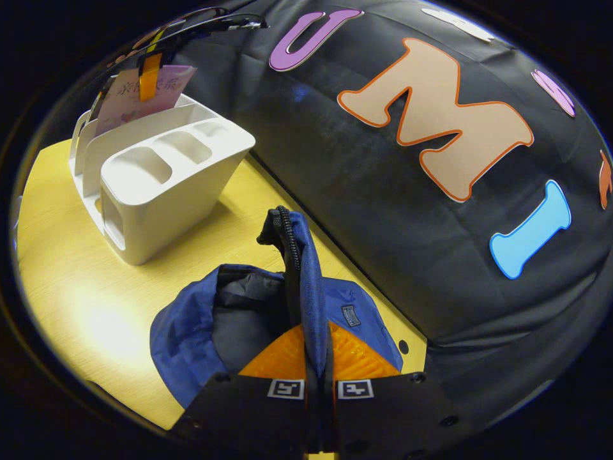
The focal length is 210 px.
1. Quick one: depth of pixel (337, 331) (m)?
0.116
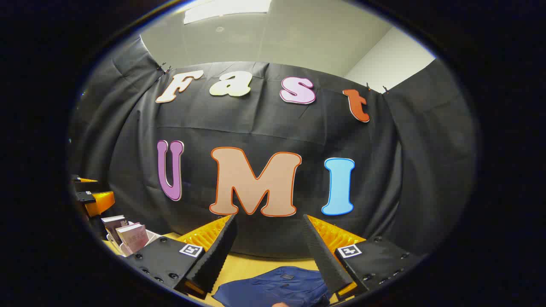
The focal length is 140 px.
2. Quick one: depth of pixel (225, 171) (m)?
0.493
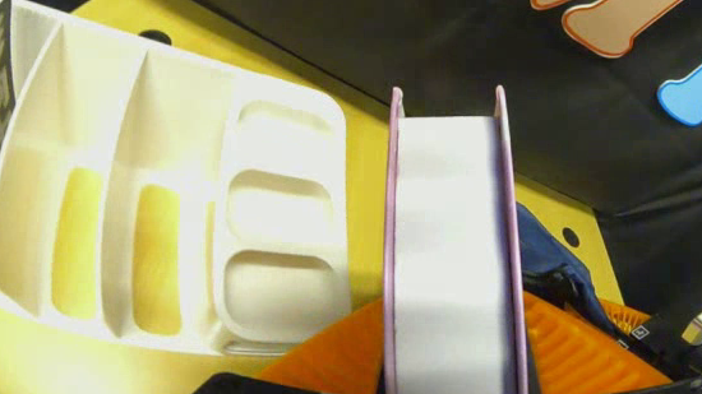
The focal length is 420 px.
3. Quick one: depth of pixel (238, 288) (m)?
0.284
